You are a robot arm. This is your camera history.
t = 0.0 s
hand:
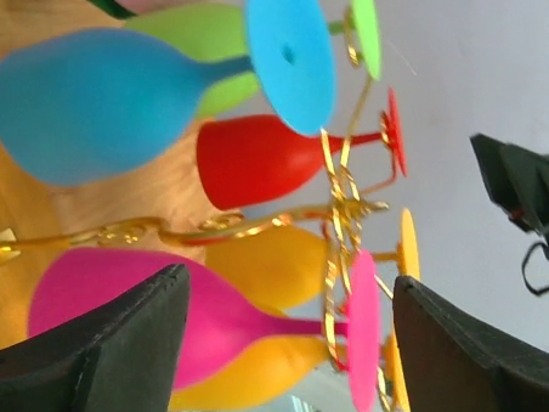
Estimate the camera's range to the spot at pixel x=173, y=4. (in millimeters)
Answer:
355
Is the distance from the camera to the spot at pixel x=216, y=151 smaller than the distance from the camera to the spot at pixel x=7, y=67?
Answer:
no
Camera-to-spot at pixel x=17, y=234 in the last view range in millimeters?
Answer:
421
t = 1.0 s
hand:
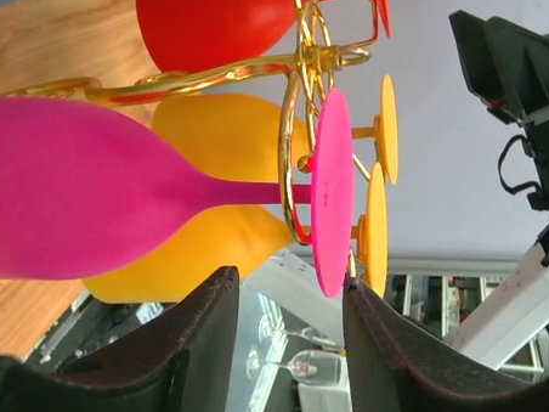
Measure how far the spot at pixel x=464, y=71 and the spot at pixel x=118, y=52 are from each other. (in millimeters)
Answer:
404
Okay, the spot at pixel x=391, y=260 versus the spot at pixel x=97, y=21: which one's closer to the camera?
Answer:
spot at pixel x=97, y=21
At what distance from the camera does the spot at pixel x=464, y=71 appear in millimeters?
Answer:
465
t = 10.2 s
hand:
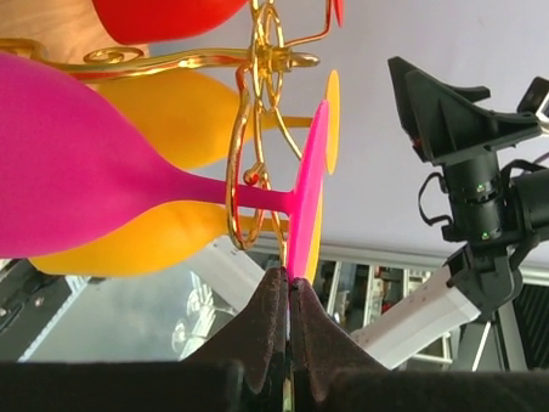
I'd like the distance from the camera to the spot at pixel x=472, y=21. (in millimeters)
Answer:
681
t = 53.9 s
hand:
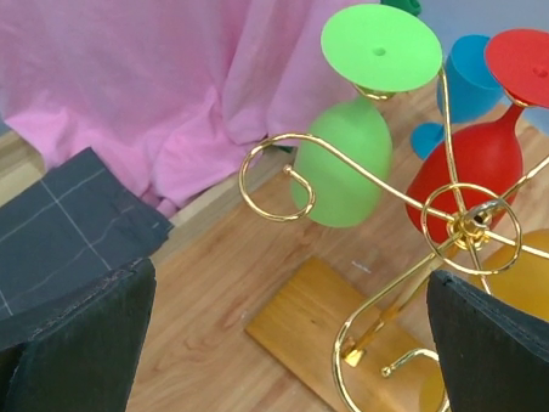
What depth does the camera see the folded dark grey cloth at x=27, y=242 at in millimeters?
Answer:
527
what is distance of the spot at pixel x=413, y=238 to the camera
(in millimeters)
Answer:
612
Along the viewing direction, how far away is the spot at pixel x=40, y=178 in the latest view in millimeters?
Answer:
563
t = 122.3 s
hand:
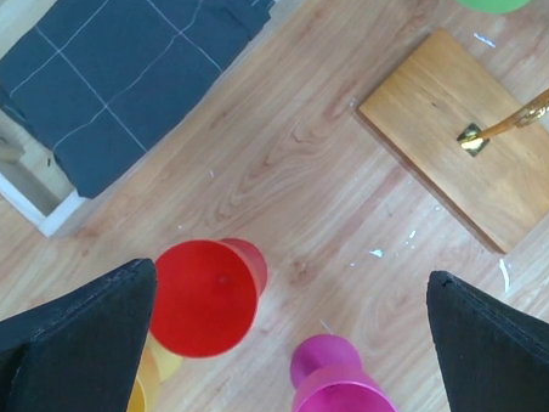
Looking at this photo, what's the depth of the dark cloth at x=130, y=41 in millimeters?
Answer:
458
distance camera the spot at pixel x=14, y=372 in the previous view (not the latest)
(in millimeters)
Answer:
77
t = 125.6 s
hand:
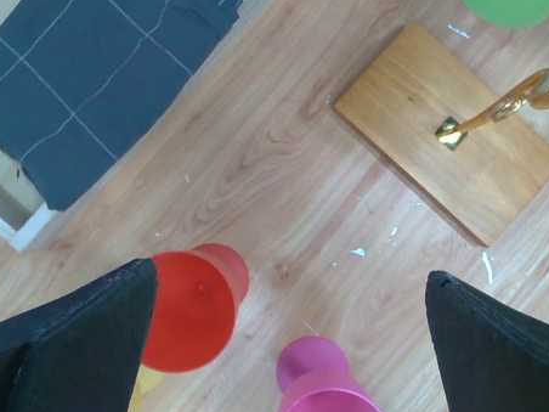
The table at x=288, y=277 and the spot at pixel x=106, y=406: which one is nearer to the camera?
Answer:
spot at pixel x=106, y=406
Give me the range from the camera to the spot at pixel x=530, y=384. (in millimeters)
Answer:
81
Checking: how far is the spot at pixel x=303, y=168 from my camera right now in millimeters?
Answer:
491
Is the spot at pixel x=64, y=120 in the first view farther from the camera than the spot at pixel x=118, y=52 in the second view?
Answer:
no
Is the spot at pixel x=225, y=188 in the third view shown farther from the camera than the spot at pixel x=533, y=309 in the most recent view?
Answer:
no
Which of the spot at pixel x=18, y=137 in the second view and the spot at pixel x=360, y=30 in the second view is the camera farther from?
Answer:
spot at pixel x=360, y=30 in the second view
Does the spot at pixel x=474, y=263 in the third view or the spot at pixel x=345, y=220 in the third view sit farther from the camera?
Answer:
spot at pixel x=345, y=220 in the third view
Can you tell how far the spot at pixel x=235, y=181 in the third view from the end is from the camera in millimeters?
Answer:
569
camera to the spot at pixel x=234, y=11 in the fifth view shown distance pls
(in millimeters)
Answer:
421
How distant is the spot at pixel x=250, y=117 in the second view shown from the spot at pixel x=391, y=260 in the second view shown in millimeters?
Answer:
656
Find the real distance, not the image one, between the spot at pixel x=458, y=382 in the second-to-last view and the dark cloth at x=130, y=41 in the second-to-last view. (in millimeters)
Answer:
437
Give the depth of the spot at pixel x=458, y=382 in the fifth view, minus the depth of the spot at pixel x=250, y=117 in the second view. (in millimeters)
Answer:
-214
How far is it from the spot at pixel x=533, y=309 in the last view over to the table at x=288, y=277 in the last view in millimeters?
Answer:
263
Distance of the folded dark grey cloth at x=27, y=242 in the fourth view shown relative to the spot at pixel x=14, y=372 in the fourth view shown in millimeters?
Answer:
506
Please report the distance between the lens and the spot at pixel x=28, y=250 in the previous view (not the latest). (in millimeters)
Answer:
502
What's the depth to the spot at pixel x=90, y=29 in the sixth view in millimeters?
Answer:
447
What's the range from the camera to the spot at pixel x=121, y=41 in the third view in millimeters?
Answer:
361
